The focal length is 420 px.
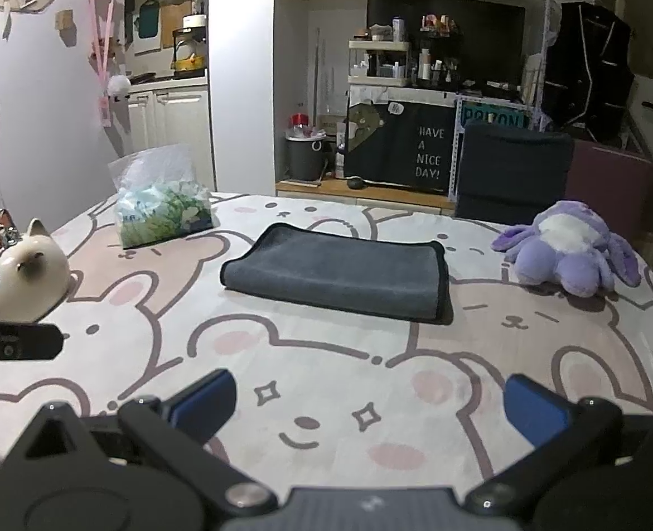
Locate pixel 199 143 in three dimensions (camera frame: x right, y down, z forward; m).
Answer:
(-0.842, -0.797, 2.563)

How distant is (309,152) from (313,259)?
6.333ft

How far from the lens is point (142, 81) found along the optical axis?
8.460 feet

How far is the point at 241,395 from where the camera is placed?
0.402 metres

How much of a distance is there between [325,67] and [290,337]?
96.48 inches

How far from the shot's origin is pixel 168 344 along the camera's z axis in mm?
469

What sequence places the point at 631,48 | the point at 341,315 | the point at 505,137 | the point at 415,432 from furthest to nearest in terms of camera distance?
the point at 631,48
the point at 505,137
the point at 341,315
the point at 415,432

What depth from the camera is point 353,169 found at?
2.429 m

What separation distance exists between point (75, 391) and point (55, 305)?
0.208 metres

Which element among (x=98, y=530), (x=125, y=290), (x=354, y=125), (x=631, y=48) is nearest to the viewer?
(x=98, y=530)

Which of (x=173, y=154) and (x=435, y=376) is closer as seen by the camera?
(x=435, y=376)

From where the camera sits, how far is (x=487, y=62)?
2.162m

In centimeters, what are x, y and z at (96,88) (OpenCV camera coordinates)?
(-76.2, -57.3, 111.5)

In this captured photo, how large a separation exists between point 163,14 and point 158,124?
0.977m

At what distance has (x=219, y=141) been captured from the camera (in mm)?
2491

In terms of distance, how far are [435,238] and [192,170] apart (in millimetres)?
462

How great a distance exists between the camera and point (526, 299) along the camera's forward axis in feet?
1.767

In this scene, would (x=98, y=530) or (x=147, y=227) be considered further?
(x=147, y=227)

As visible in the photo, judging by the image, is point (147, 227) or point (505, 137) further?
point (505, 137)

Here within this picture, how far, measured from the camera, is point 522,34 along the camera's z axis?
2.007 meters

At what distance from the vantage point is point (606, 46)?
1.498 metres

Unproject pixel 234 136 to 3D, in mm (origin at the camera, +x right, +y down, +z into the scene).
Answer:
(-579, -794, 2441)

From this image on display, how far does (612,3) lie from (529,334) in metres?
2.085
